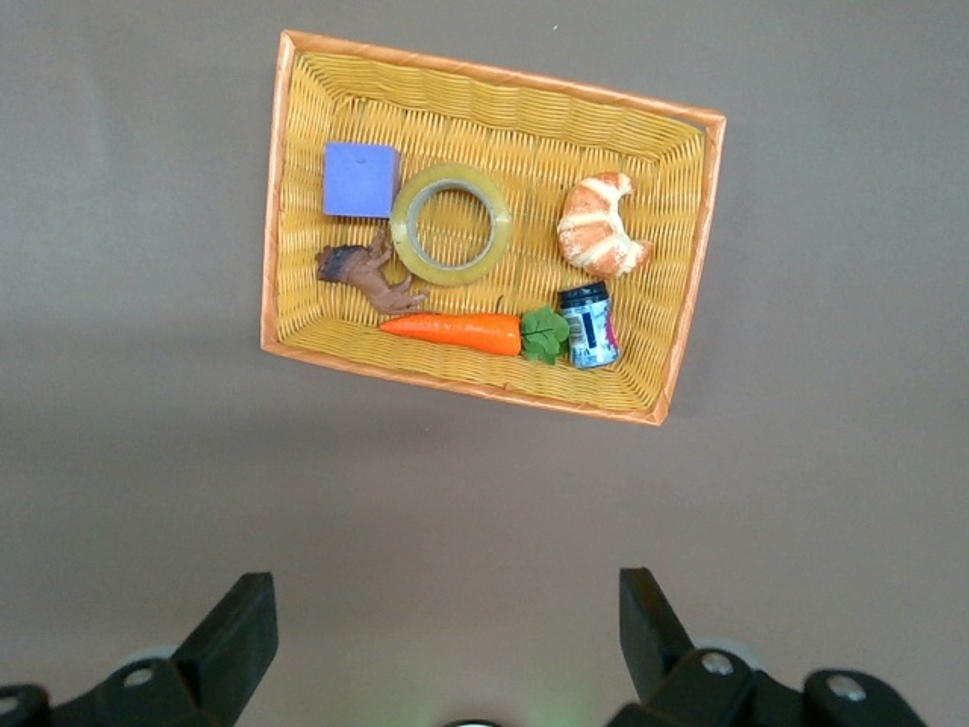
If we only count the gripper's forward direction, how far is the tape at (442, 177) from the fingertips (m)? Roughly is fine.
0.40 metres
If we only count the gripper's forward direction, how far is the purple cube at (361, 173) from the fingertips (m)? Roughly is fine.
0.37 metres
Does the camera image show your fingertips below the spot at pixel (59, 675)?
nope
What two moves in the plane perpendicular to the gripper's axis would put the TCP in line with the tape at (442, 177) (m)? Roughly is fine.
left 0.03 metres / up 0.19 metres
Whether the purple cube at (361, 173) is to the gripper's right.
nope
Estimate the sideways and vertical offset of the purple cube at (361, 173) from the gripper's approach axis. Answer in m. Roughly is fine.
left 0.10 metres / up 0.19 metres
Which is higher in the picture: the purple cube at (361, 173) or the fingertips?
the purple cube at (361, 173)
